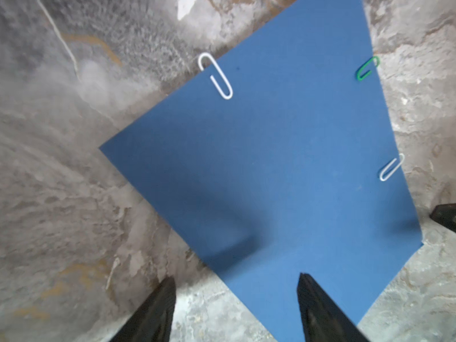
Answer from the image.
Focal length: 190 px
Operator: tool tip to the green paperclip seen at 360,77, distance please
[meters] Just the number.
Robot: 0.135
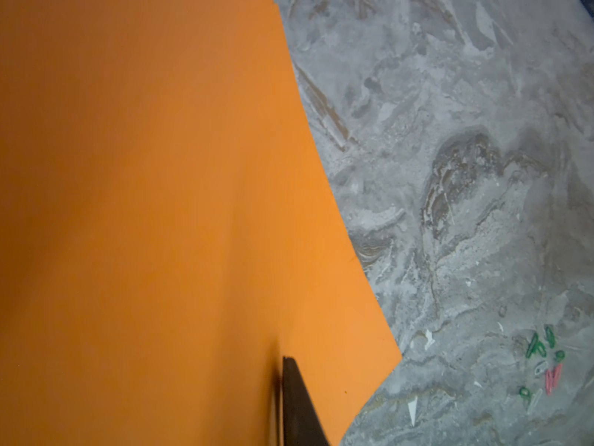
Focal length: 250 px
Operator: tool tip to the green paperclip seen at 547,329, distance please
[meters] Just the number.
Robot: 0.342
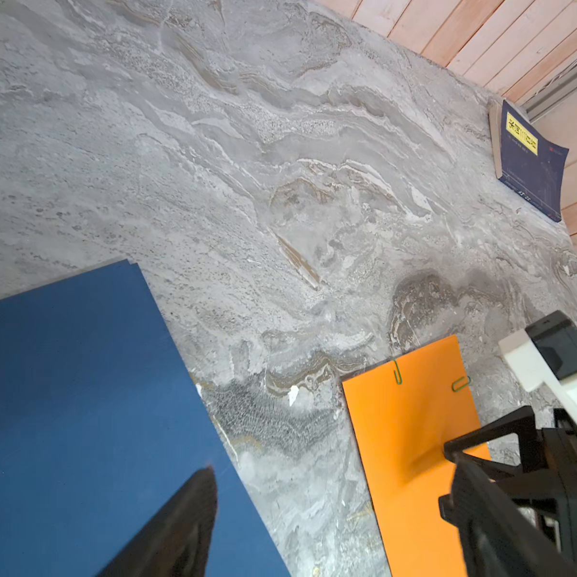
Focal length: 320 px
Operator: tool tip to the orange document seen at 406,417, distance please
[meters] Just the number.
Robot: 0.191
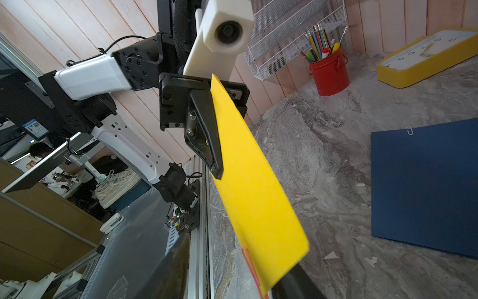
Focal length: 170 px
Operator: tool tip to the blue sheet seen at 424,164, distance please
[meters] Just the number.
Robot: 0.364
